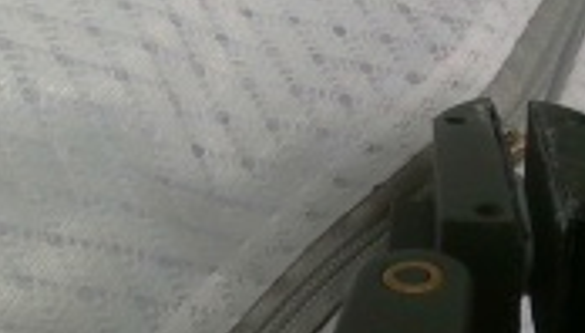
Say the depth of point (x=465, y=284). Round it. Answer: Close to 0.07m.
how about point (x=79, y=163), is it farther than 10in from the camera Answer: no
